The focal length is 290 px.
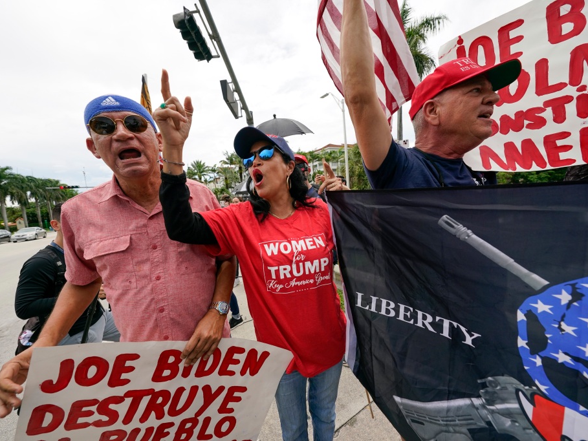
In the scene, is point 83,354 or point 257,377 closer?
point 83,354

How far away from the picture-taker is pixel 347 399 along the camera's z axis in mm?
2626

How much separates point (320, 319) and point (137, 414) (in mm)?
961

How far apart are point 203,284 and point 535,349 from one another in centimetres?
139

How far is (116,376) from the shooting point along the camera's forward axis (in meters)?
1.22

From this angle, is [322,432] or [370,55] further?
[322,432]

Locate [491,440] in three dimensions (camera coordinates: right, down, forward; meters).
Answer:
(0.75, 0.84, 1.13)

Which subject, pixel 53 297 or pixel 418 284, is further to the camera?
pixel 53 297

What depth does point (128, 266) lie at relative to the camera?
141 cm

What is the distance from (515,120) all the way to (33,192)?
228 feet

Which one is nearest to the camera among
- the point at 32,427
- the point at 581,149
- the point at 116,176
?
the point at 32,427

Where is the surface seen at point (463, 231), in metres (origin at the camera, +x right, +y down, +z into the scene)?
(0.66, 0.04, 1.16)

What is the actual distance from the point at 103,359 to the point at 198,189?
0.97 m

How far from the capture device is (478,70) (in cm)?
138

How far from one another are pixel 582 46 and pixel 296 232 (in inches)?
82.8

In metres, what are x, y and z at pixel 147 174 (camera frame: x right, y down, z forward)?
(-0.75, -0.23, 1.47)

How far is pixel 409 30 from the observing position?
753 inches

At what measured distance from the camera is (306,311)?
1571 mm

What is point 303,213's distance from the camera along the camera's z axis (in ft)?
5.80

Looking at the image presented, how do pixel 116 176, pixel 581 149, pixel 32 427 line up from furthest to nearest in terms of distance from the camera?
1. pixel 581 149
2. pixel 116 176
3. pixel 32 427

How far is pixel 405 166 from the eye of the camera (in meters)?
1.34

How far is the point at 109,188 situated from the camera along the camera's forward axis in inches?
60.1

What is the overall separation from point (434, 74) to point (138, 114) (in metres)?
1.48
